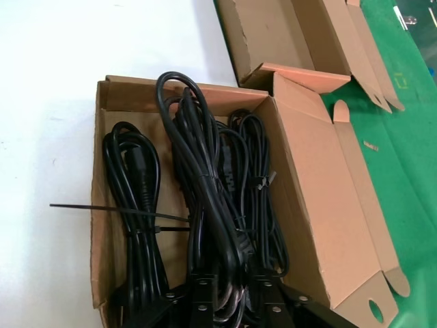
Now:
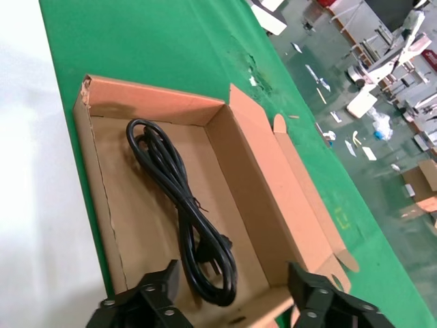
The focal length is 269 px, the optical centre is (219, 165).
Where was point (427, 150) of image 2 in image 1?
out of view
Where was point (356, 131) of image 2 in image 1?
out of view
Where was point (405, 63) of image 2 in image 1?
out of view
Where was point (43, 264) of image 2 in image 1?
[199, 25]
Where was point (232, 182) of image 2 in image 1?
[304, 24]
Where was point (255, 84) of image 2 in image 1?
out of view
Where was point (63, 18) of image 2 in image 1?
out of view
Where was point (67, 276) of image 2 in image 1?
[209, 34]
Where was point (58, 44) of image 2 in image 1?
out of view
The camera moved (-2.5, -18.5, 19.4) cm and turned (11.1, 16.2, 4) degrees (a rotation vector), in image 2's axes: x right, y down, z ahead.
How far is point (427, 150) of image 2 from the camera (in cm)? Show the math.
Same point in image 1: out of view, so can't triangulate
Estimated depth ≈ 571.4 cm
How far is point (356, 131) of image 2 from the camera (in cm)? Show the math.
Same point in image 1: out of view, so can't triangulate
Estimated depth ≈ 348.1 cm
